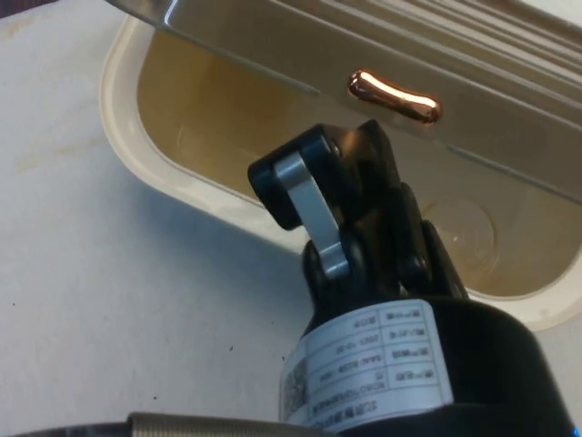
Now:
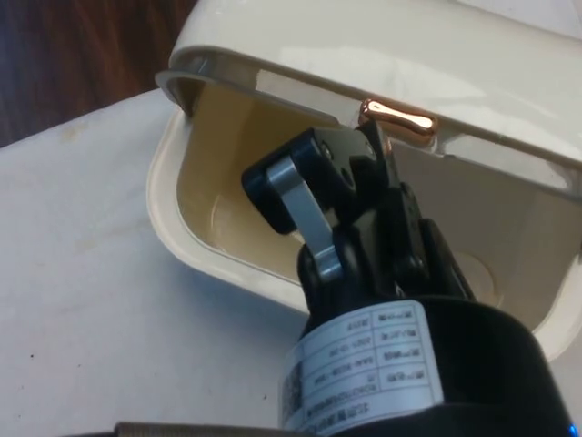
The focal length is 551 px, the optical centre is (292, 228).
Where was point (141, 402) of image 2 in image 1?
[90, 346]
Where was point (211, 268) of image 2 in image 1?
[180, 191]
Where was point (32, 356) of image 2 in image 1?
out of view
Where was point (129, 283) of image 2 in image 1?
[79, 210]
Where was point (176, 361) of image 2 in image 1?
[133, 302]
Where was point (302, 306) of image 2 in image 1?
[288, 242]
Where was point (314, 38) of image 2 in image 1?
out of view
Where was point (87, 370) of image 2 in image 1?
[27, 307]
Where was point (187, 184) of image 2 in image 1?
[153, 90]
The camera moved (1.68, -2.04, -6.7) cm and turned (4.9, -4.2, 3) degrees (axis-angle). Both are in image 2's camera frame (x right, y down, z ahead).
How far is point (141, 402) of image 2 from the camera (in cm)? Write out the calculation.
Same point in image 1: (90, 346)
Lens distortion: small
Without the rotation = (90, 346) rotated by (-4.9, 4.2, -3) degrees = (138, 402)
Shift in x = 138 − 141 = -3 px, too small to triangulate
Depth by eye ≈ 53.4 cm
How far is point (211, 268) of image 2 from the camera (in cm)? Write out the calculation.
Same point in image 1: (180, 191)
Lens distortion: small
Without the rotation = (180, 191) rotated by (-4.9, 4.2, -3) degrees = (221, 243)
Shift in y = 243 − 268 = -25 px
Pixels from centre = 243 − 228 = 15 px
Depth = (focal length × move down − pixels from centre × move ahead) / shift = (551 × (-2.04) − 15 × (-6.7)) / (-25) = (-1124.04 − (-100.5)) / (-25) = -1023.54 / (-25) = 40.9 cm
